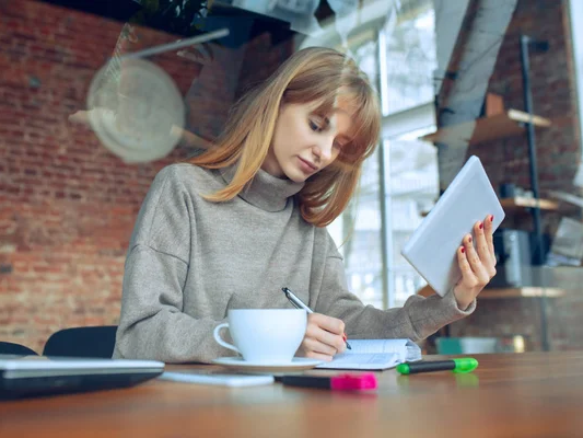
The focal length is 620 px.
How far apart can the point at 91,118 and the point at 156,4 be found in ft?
3.70

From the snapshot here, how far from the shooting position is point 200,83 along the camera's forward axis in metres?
5.13

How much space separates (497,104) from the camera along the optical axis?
3.59 meters

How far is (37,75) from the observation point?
4.49 m

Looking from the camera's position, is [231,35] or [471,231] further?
[231,35]

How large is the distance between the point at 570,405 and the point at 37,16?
486 centimetres

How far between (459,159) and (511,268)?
2.61 ft

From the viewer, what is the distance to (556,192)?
3362 millimetres

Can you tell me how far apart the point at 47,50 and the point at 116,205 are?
1241 mm

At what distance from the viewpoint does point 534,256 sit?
3.33m

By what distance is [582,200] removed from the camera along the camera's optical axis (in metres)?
3.26

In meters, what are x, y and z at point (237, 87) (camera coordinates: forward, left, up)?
(4.98, 0.43, 1.06)

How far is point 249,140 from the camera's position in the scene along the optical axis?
1297 millimetres

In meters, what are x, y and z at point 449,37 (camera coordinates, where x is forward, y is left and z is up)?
(3.84, -0.97, 1.12)

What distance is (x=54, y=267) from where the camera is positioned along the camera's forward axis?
4.33 metres

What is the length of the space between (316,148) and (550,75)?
104 inches

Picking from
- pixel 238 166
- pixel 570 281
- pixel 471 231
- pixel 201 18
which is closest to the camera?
pixel 471 231

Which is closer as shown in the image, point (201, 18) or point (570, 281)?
point (570, 281)

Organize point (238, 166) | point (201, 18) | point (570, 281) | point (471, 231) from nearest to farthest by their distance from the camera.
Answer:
point (471, 231) → point (238, 166) → point (570, 281) → point (201, 18)

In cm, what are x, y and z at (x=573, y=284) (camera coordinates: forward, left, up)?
(321, -145, -33)

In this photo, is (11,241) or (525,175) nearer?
(525,175)

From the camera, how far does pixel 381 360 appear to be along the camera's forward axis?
799 millimetres

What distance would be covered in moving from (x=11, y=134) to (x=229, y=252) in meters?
3.63
